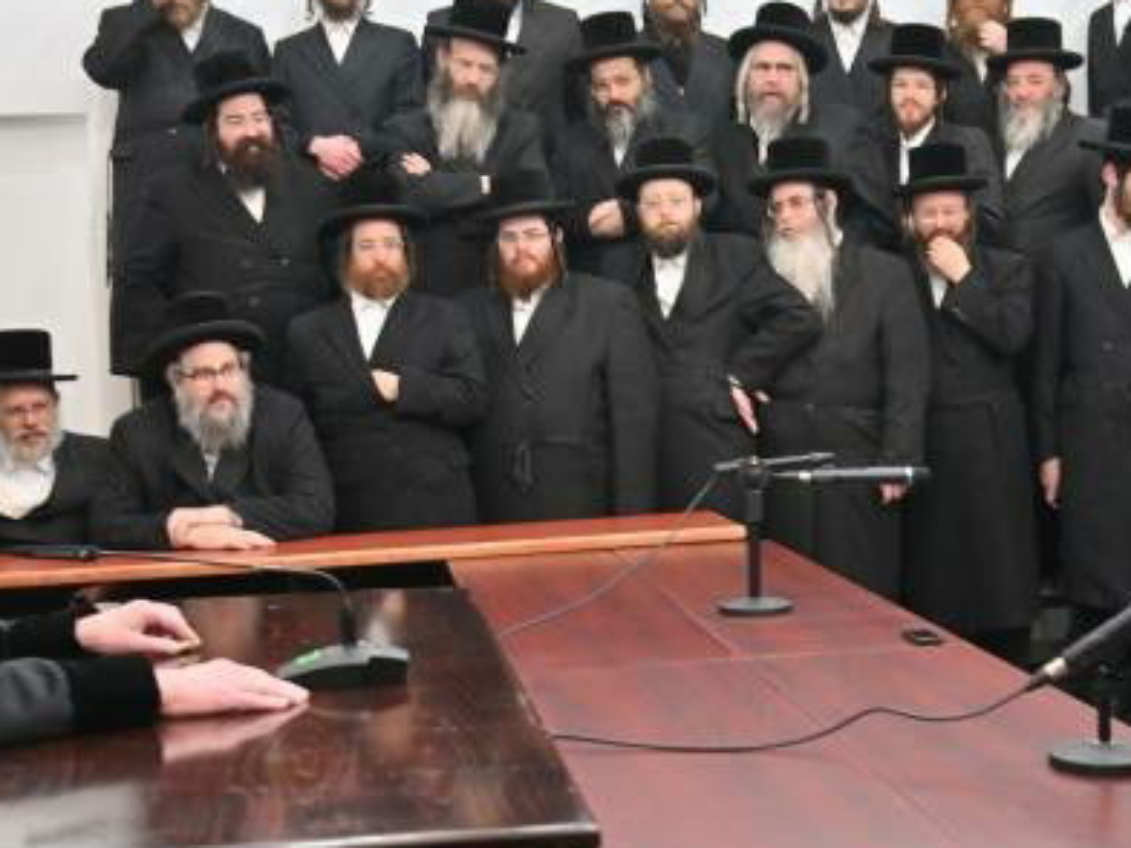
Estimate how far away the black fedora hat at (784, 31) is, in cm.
665.0
